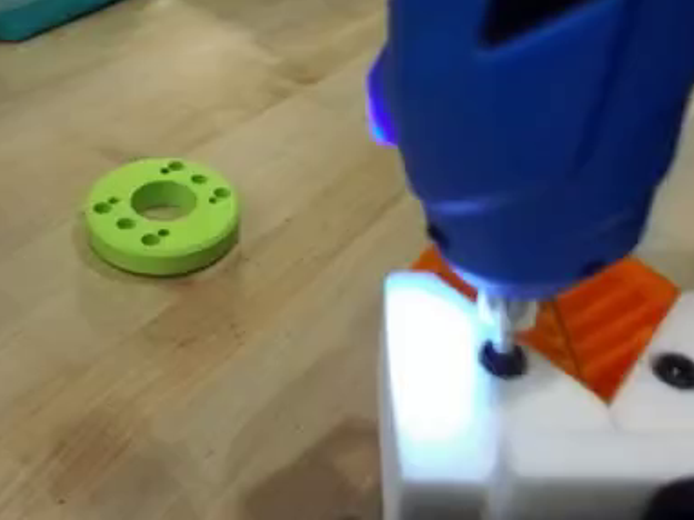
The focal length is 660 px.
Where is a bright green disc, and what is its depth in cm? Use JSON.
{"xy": [162, 213], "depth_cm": 40.8}
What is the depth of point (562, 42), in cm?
8.5
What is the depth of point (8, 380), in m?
0.306
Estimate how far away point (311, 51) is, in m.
0.616
